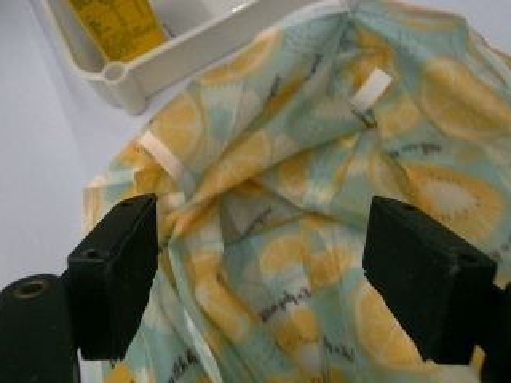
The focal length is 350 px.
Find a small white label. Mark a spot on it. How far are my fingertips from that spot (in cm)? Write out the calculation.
Where the fingertips would meet: pixel (255, 211), depth ≈ 11.2 cm
Small white label: pixel (371, 88), depth ≈ 18.2 cm
Ahead = object depth − fingertip depth = 18.2 − 11.2 = 7.0 cm
Right of the fingertips ≈ 6.7 cm
Down from the fingertips ≈ -6.1 cm
Distance = √(ahead² + right² + down²) = √(7.0² + 6.7² + (-6.1)²) = 11.4 cm
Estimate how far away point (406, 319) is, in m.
0.08
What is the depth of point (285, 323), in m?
0.18
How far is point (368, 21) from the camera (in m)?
0.16
